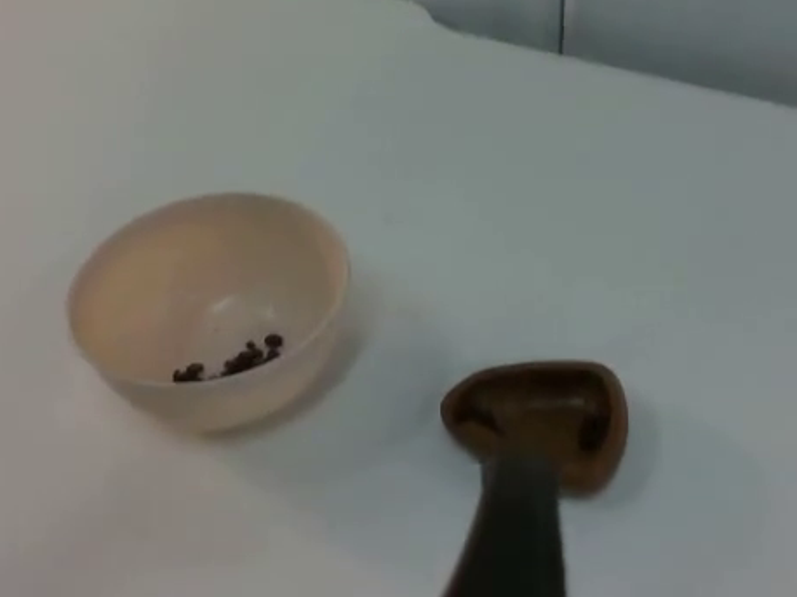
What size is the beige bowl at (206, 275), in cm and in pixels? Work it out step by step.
True span ~ 14.3 cm
Edge pixels: (123, 396), (309, 210)
Span in the image = sqrt((309 - 123)**2 + (396 - 210)**2) = 263 px
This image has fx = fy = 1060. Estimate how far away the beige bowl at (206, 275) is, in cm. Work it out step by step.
Depth = focal length * true span / span in the image = 1060 * 14.3 / 263 = 57.6 cm
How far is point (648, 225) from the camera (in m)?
0.676
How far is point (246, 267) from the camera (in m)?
0.620
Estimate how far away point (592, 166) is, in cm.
72.6
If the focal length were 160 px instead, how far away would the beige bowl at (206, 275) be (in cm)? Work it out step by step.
Depth = focal length * true span / span in the image = 160 * 14.3 / 263 = 8.7 cm
